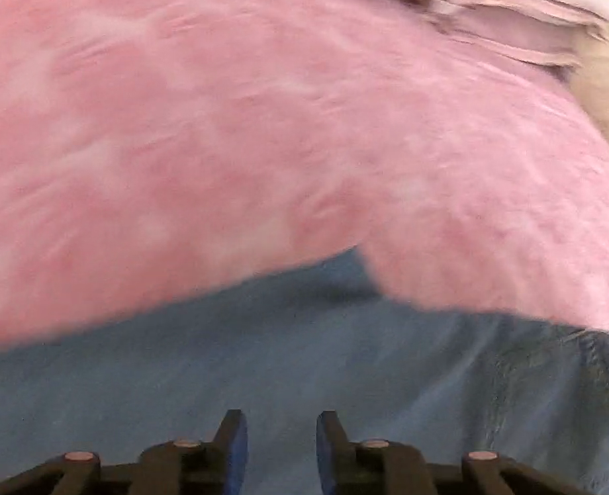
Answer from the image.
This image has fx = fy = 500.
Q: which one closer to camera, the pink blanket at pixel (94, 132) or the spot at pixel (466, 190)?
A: The pink blanket at pixel (94, 132)
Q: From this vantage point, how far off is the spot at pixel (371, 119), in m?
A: 0.477 m
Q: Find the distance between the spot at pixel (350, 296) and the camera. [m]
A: 0.293 m
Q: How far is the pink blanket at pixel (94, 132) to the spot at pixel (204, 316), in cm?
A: 16.7 cm
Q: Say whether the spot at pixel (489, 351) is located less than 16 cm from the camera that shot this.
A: Nope
